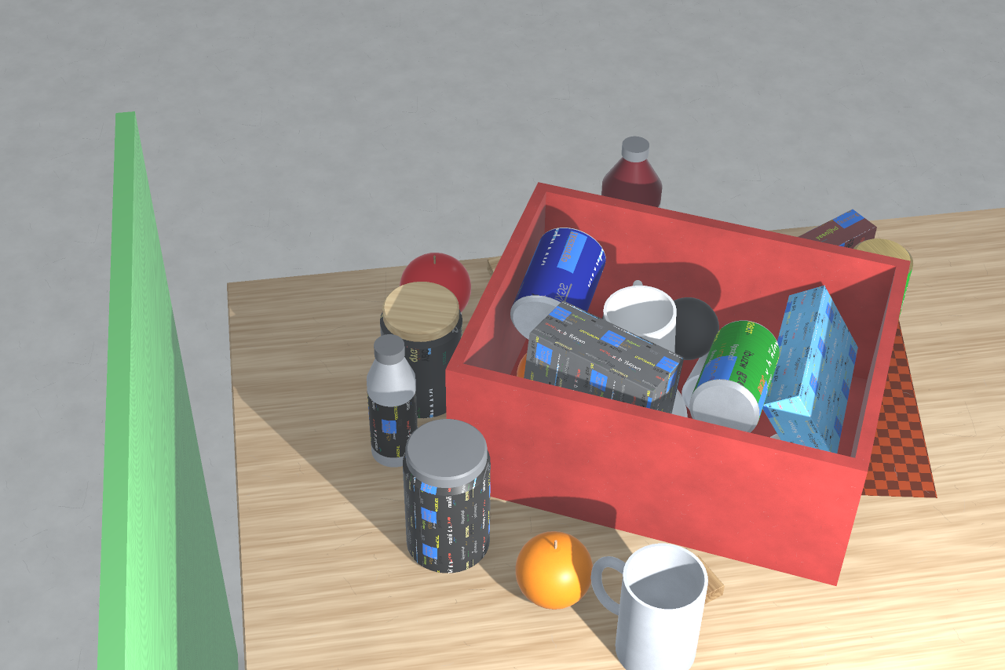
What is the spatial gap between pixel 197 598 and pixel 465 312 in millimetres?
450

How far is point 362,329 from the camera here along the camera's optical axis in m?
1.745

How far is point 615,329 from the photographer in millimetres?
1504

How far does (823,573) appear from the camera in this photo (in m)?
1.490

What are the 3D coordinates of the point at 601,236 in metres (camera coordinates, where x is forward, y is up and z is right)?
(1.675, 0.107, 0.108)

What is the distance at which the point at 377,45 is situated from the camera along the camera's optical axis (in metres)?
3.498

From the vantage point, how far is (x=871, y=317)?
64.25 inches

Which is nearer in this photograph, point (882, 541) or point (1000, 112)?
point (882, 541)

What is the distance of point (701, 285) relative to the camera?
1677mm

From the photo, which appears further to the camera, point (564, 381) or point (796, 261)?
point (796, 261)

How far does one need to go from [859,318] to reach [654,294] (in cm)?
23.8

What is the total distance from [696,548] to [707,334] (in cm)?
22.8

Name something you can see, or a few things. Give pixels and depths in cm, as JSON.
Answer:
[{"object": "bottle", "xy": [391, 401], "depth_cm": 152.9}]

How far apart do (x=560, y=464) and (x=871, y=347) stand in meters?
0.392

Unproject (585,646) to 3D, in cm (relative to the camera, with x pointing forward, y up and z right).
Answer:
(144.4, -29.2, 7.8)

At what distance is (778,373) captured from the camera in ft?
5.003

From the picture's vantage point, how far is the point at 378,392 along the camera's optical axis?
1526mm

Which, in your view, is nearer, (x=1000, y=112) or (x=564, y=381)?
(x=564, y=381)
